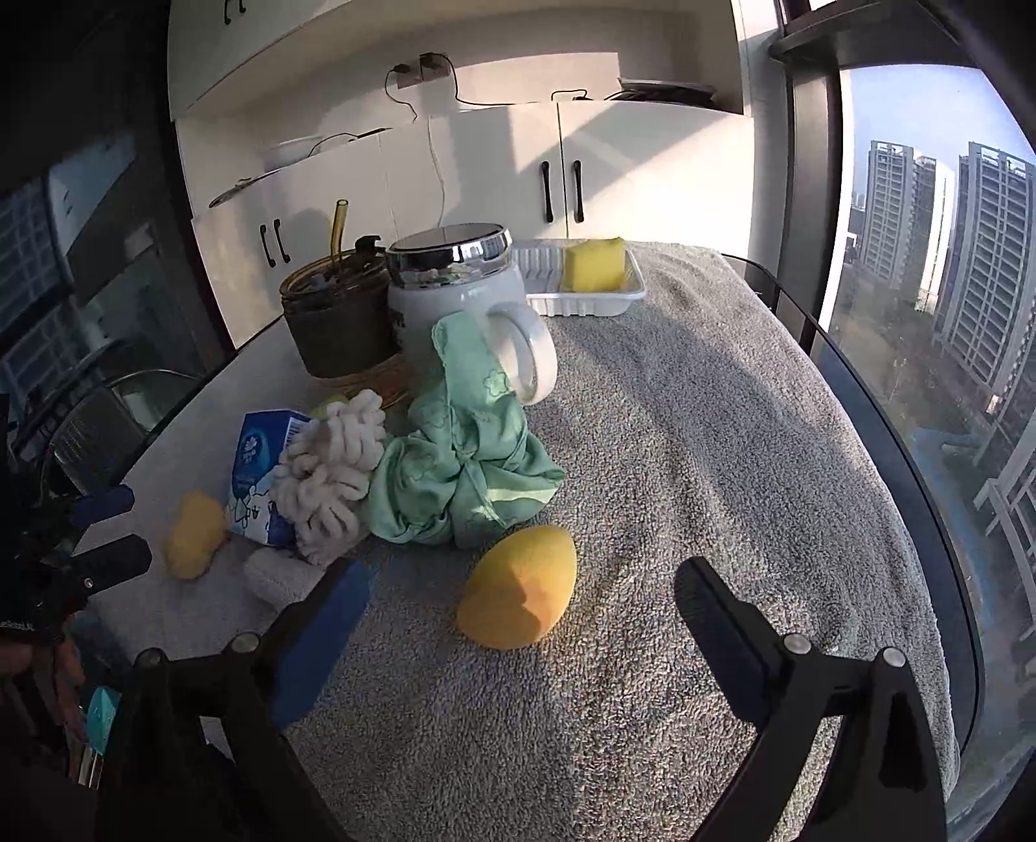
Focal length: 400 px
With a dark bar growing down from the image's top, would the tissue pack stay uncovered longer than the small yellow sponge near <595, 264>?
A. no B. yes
B.
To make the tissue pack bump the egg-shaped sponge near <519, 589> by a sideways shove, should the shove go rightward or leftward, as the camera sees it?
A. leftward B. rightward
B.
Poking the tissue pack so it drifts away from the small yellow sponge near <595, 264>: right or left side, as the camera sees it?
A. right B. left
A.
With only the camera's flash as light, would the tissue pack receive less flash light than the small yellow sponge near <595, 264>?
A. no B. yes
A.
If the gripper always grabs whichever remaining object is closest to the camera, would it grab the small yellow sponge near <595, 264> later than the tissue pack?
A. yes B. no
A.
